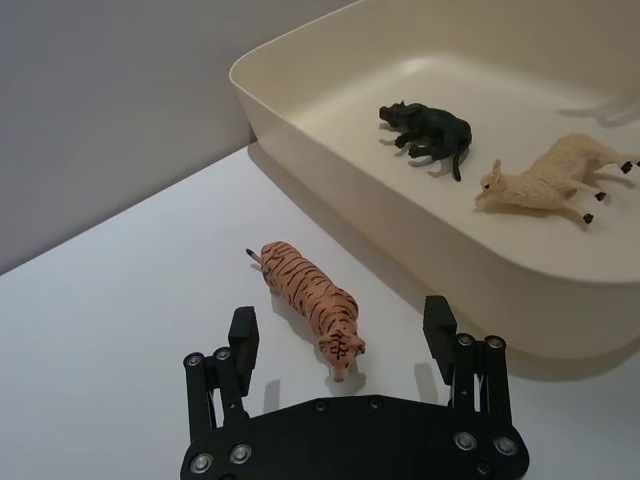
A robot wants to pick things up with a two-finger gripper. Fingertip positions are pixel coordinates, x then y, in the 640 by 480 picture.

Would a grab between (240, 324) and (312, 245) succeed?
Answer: Yes

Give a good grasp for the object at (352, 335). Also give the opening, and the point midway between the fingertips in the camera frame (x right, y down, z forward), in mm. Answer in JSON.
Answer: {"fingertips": [[263, 343], [359, 283]], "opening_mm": 61, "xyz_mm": [-4, 42, 212]}

